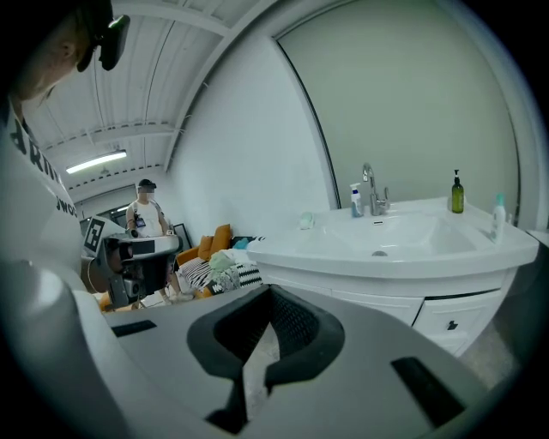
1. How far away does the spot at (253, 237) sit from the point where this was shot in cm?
129.4 cm
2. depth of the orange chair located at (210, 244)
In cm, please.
168.5 cm
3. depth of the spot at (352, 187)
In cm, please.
57.4 cm
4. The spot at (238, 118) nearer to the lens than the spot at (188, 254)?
yes
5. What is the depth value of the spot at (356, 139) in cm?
65.7 cm
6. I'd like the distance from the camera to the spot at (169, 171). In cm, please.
293.0 cm
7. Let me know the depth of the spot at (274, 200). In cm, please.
99.8 cm
